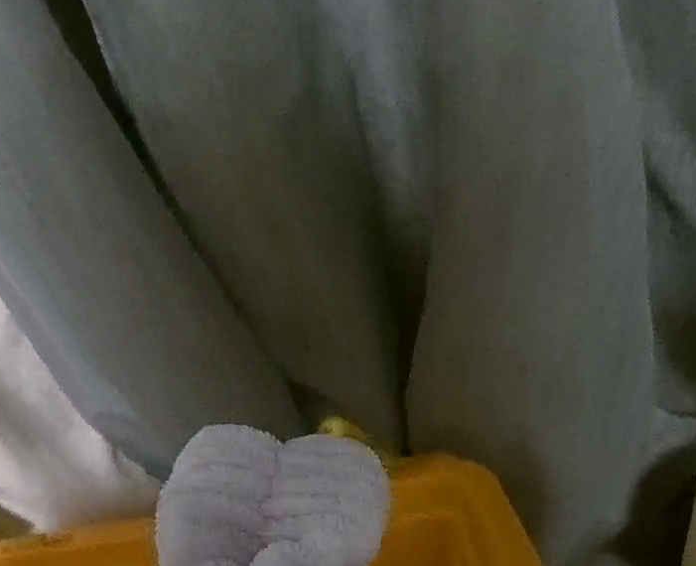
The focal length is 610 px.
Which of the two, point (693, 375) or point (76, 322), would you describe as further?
point (693, 375)

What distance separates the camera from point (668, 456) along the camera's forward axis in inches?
12.83

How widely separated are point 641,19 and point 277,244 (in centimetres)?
20.2

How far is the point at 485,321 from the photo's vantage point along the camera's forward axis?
0.735ft

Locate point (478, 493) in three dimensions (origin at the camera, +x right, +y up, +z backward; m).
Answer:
(0.054, -0.082, -0.232)

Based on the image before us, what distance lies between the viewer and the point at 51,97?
0.20 metres

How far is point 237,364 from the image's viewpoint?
0.26 metres

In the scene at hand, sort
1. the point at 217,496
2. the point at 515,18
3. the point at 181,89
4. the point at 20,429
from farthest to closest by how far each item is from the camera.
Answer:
the point at 20,429 > the point at 181,89 > the point at 515,18 > the point at 217,496

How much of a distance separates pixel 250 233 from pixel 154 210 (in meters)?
0.04

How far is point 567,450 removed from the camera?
0.25 m

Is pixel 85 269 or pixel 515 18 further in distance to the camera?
pixel 85 269

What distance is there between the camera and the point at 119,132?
0.693 ft

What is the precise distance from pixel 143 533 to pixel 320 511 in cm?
14.2

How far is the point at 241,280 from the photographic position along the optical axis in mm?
252

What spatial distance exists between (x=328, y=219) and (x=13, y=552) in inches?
8.13

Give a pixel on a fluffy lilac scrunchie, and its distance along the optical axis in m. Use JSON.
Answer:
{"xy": [275, 528], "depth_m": 0.127}

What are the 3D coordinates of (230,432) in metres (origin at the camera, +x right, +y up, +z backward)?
(-0.028, -0.036, -0.143)

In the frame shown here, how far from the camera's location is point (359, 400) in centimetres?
28.5
